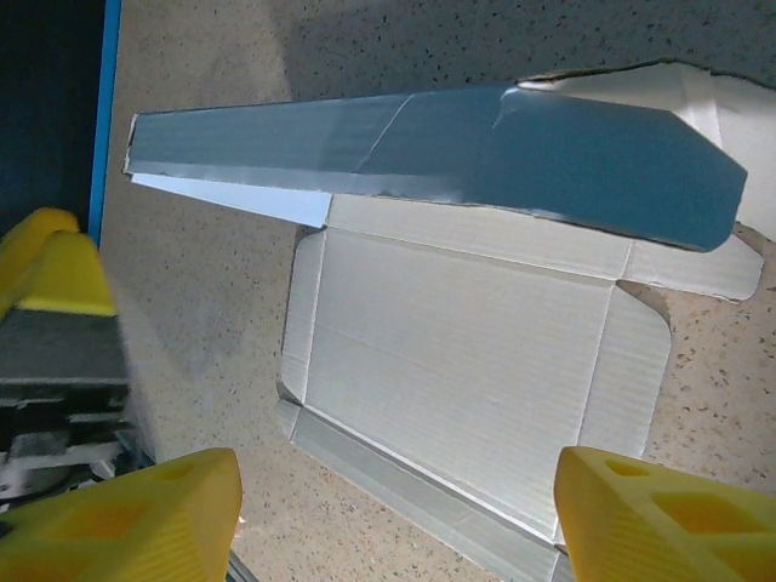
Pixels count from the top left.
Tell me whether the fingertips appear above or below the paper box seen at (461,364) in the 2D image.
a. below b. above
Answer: a
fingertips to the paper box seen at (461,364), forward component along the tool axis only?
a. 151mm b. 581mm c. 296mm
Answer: a
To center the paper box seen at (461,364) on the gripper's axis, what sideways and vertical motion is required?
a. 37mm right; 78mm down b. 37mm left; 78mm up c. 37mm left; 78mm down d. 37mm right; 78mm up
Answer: a
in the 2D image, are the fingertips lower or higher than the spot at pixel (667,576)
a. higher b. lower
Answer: a
